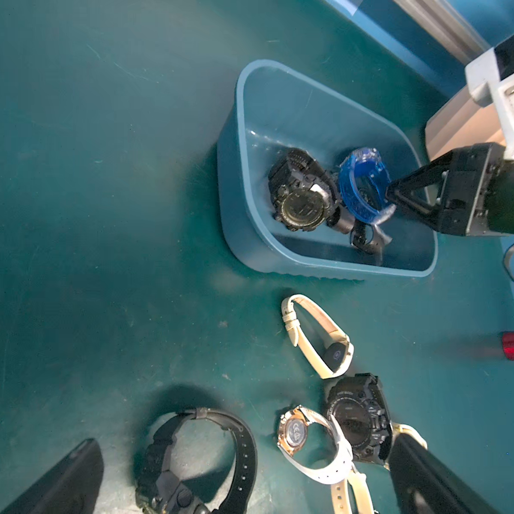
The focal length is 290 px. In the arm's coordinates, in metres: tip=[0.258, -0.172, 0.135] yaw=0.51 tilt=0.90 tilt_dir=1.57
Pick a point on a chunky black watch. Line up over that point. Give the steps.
Chunky black watch: pixel (163, 495)
Spot straight below the gripper: (152, 393)
Offset right in the image ~ -0.001 m
Offset up in the image ~ -0.044 m
Image right, in the arm's axes = (cos(yaw), sin(yaw)) = (cos(0.51), sin(0.51)) = (0.873, 0.488)
Image up, in the arm's axes = (-sin(yaw), cos(yaw)) = (-0.488, 0.873)
Move = offset right * image right + offset up * image up = -0.001 * (0.873, 0.488) + (-0.044) * (-0.488, 0.873) = (0.021, -0.039) m
Target = tip + move = (0.258, -0.172) + (0.021, -0.039) = (0.279, -0.211) m
Length of the move = sqrt(0.021**2 + (-0.039)**2) = 0.044 m
Already lined up (within 0.02 m)? 0.044 >= 0.02, so no
